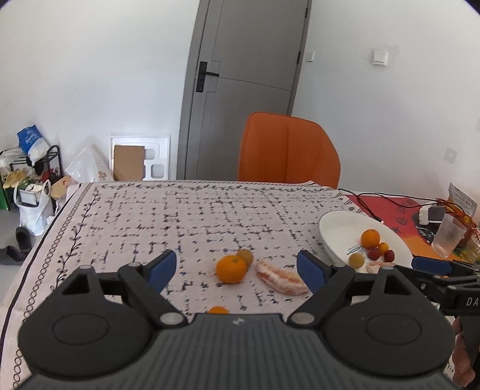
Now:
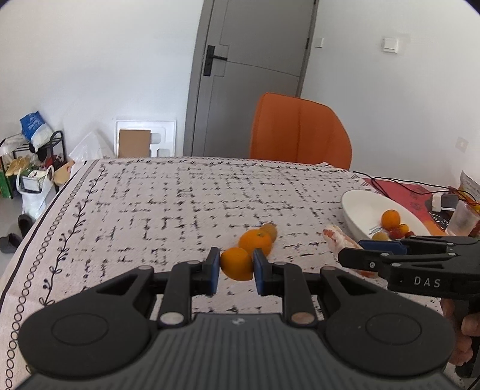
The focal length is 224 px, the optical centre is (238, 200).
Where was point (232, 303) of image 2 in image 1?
hidden
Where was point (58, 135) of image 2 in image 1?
[55, 149]
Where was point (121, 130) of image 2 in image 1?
[115, 146]
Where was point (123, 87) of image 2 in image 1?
[118, 103]
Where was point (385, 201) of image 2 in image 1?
[366, 220]
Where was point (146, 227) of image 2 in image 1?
[135, 251]
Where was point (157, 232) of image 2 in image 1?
[144, 256]
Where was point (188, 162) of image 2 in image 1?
[175, 186]
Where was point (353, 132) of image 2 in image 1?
[344, 146]
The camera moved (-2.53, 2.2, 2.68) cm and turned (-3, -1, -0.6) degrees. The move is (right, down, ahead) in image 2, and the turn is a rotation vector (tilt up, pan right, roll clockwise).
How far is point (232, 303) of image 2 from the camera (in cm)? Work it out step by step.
Same point in image 1: hidden, so can't triangulate
Estimated depth ≈ 20.4 cm
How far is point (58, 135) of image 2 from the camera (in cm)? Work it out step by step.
Same point in image 1: (55, 149)
Lens distortion: too large to triangulate
Estimated depth ≈ 126.5 cm
